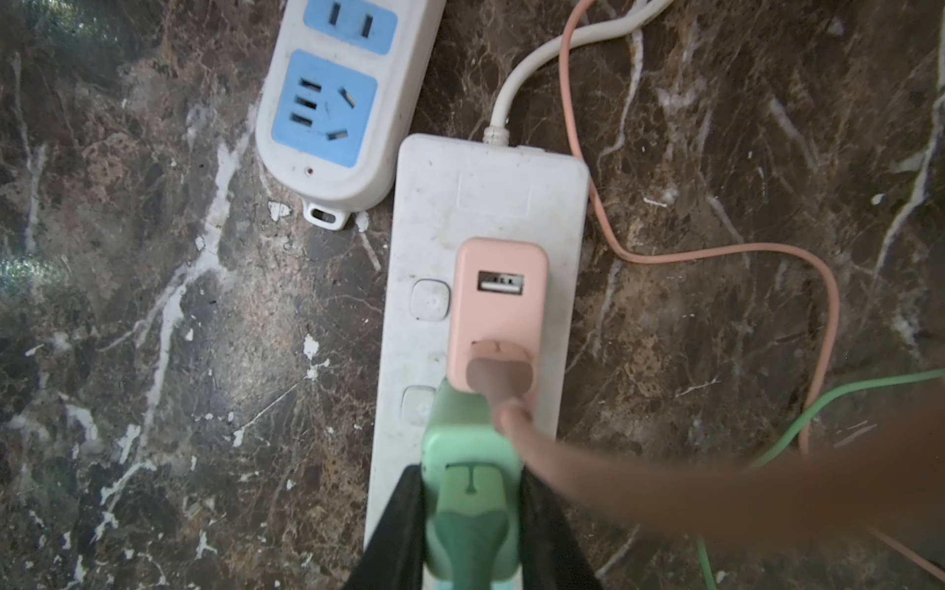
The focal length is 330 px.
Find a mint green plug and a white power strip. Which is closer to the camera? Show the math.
Mint green plug: at (470, 463), depth: about 7.6 cm
White power strip: at (474, 189), depth: about 13.0 cm
Depths: 7.6 < 13.0
Closer: mint green plug
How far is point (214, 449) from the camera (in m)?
0.165
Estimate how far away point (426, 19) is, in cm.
13.0
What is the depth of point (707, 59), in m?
0.161
